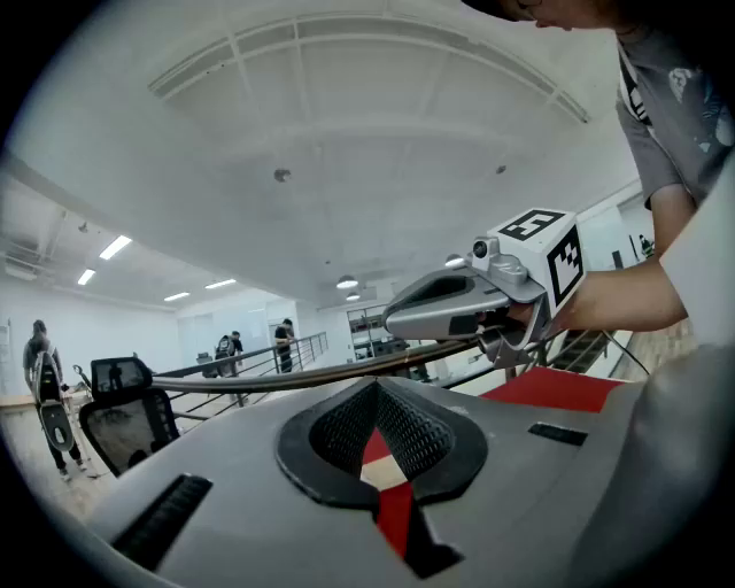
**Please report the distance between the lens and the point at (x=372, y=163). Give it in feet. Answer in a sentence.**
Measured from the camera, the point at (x=372, y=163) is 8.6 feet away.

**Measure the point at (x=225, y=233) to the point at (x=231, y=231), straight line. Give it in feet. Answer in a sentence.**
The Euclidean distance from the point at (x=225, y=233) to the point at (x=231, y=231) measures 0.4 feet.

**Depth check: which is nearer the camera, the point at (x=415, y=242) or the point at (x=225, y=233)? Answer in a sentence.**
In this photo, of the point at (x=415, y=242) and the point at (x=225, y=233), the one closer to the camera is the point at (x=225, y=233).

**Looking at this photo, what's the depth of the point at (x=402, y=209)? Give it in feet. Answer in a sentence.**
From the lens, the point at (x=402, y=209) is about 13.5 feet away.

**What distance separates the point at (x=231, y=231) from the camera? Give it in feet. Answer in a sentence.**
The point at (x=231, y=231) lies at roughly 7.0 feet from the camera.

